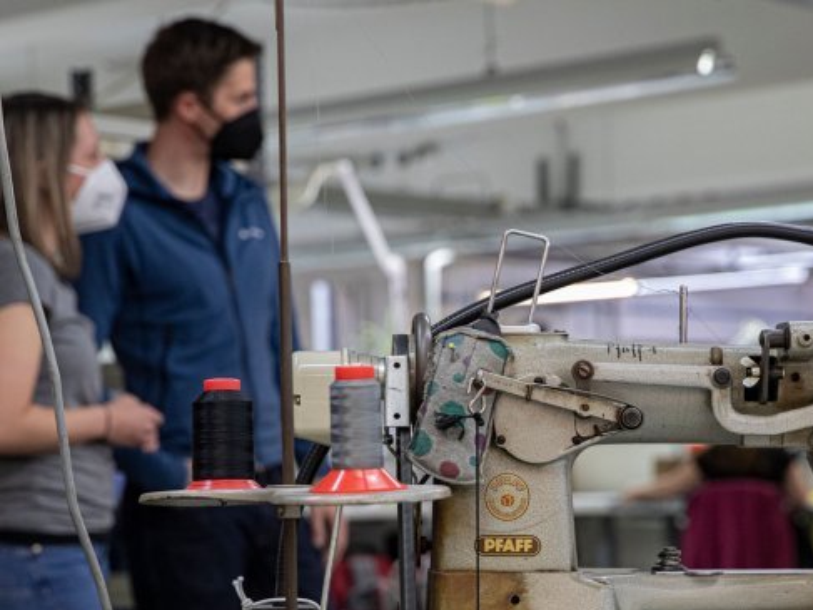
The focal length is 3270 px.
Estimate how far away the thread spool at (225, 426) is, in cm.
271.7
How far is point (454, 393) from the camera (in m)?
2.779
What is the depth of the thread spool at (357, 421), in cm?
258.2
